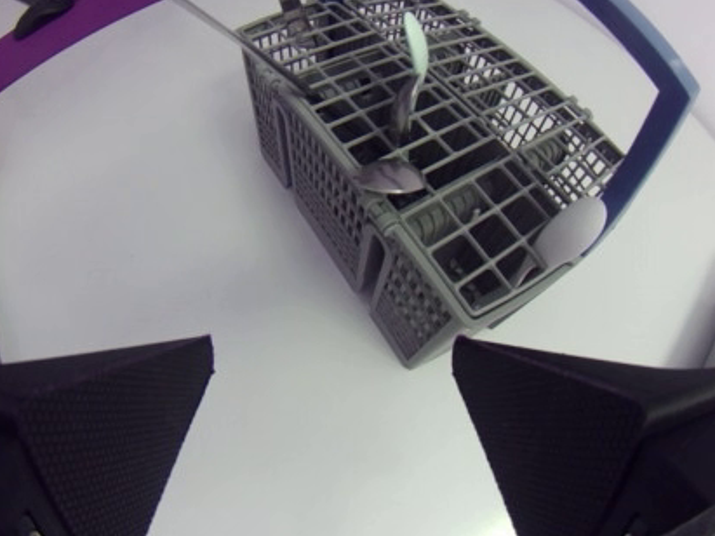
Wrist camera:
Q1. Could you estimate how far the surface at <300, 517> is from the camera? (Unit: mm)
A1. ~204mm.

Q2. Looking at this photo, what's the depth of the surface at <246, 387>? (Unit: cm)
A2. ~23.6cm.

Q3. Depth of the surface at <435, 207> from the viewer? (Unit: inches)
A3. ~6.2in.

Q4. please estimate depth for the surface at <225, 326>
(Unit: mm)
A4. ~251mm.

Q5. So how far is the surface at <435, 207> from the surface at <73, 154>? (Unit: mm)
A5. ~352mm.

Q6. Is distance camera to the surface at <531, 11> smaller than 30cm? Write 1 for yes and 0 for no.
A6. 0

